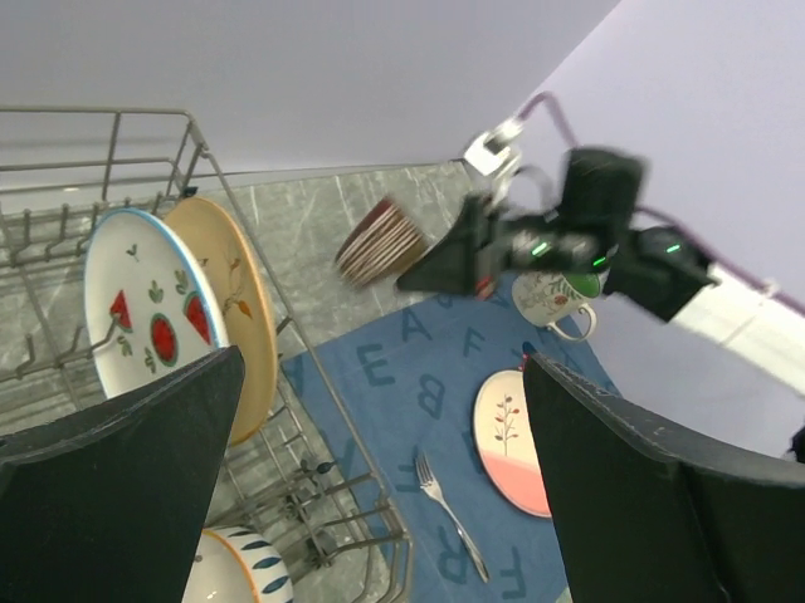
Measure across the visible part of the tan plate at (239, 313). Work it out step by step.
True size ≈ 17.5 cm
Edges: (198, 196), (265, 420)
Apparent size = √((265 - 198)² + (420 - 196)²) = 234 px
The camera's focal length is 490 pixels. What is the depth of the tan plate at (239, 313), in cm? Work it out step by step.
Distance from the camera = focal length × true size / apparent size = 490 × 17.5 / 234 = 36.6 cm
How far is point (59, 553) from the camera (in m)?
0.073
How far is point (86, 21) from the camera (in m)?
0.374
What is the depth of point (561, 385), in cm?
11.5
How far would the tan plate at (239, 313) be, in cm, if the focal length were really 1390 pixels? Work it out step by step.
Distance from the camera = focal length × true size / apparent size = 1390 × 17.5 / 234 = 104.0 cm
